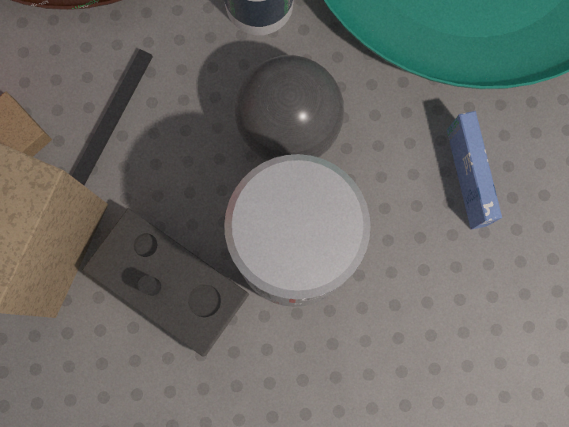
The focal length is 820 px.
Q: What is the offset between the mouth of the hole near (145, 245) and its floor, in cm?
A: Roughly 0.6 cm
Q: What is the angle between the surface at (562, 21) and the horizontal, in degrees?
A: Roughly 21°
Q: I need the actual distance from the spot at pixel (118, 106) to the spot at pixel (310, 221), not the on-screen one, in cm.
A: Roughly 18.4 cm
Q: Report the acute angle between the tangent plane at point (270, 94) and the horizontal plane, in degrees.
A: Roughly 22°
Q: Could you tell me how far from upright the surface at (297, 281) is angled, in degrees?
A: Roughly 90°
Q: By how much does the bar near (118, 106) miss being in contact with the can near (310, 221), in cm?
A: Roughly 10.2 cm
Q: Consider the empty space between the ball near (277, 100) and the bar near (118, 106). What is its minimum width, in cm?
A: Roughly 7.1 cm
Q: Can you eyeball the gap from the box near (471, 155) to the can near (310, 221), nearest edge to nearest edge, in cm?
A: Roughly 7.5 cm
